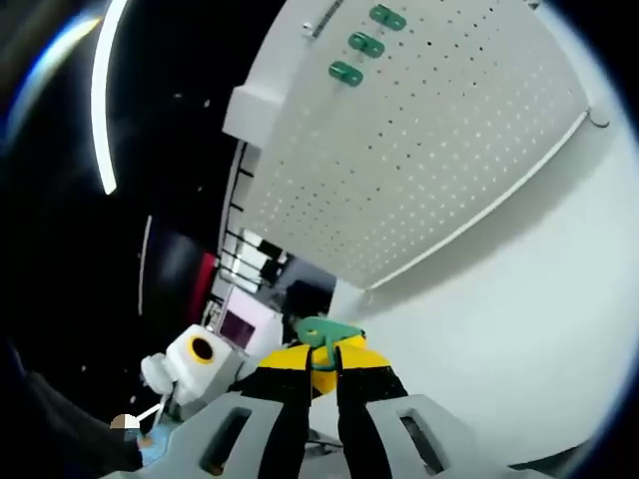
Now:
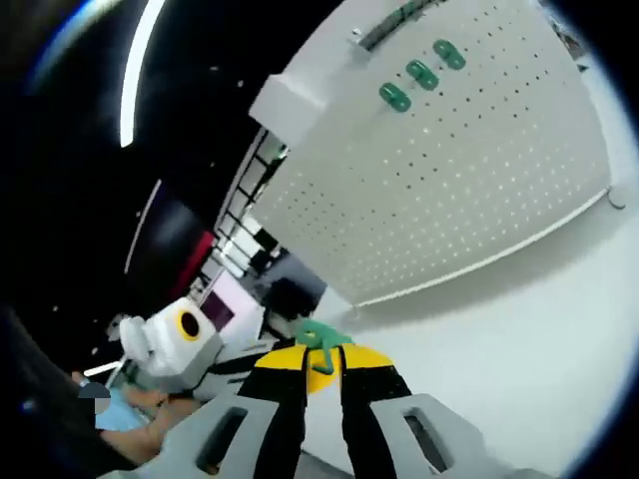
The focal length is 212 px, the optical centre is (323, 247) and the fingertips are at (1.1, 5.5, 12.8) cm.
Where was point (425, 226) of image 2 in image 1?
[412, 192]
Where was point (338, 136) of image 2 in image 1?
[302, 126]
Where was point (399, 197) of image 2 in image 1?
[378, 170]
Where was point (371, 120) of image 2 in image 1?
[330, 101]
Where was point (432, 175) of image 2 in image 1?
[404, 139]
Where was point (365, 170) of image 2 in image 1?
[338, 151]
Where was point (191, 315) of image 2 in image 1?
[202, 340]
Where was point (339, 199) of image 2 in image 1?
[321, 187]
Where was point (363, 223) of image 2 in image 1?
[350, 205]
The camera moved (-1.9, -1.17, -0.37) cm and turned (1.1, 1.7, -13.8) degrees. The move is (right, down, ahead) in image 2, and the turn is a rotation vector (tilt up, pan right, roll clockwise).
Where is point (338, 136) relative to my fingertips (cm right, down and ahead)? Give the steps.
In image 1: (302, 126)
Lens distortion: too large to triangulate
Depth by eye: about 28.0 cm
Right of the camera: about 2.3 cm
Down from the camera: about -16.3 cm
Offset = (right, down, depth) - fingertips = (2.3, -16.3, 28.0) - (1.1, 5.5, 12.8) = (1.2, -21.8, 15.2) cm
Is that point where the fingertips would close? no
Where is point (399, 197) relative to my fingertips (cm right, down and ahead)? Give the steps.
In image 1: (378, 170)
Lens distortion: small
Without the rotation = (378, 170) rotated by (-1.1, -1.7, 13.8) degrees = (387, 189)
Shift in x = 387 - 399 = -12 px
Pixels from centre = 387 - 323 = 64 px
Depth = (focal length * move right - pixels from centre * move ahead) / shift = (212 * (-1.9) - 64 * (-0.37)) / (-12) = (-402.8 - (-23.68)) / (-12) = -379.12 / (-12) = 31.6 cm
Right of the camera: about 12.2 cm
Down from the camera: about -8.0 cm
Offset = (right, down, depth) - fingertips = (12.2, -8.0, 31.6) - (1.1, 5.5, 12.8) = (11.1, -13.5, 18.8) cm
Is that point where the fingertips would close? no
